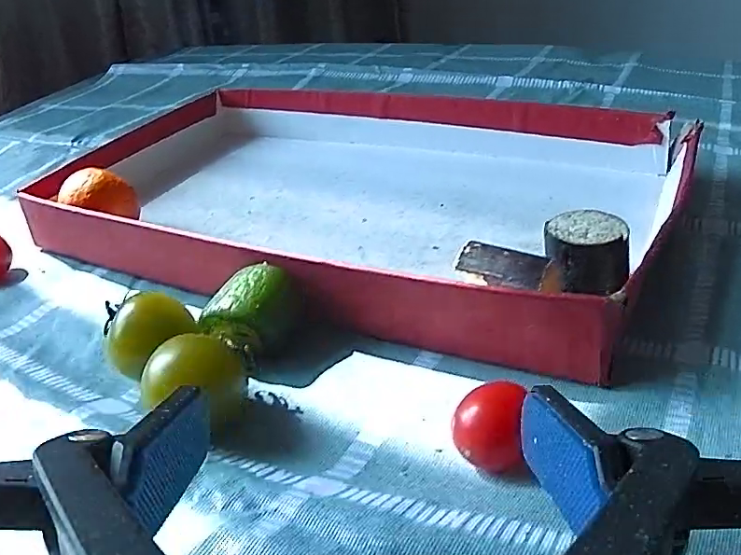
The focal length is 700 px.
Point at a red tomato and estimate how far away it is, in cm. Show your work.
Location: (485, 424)
Edge pixels: (485, 470), (491, 382)
Size in pixels = √((491 − 485)² + (470 − 382)²) = 88 px
Physical size ≈ 2.5 cm
Depth = focal length × physical size ÷ size in pixels = 700 × 2.5 ÷ 88 = 19.9 cm
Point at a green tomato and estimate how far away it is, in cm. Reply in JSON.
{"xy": [143, 319], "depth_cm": 23.8}
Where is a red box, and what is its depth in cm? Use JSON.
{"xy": [329, 155], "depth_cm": 43.2}
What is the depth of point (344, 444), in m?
0.214
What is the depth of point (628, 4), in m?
1.117
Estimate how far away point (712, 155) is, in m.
0.380
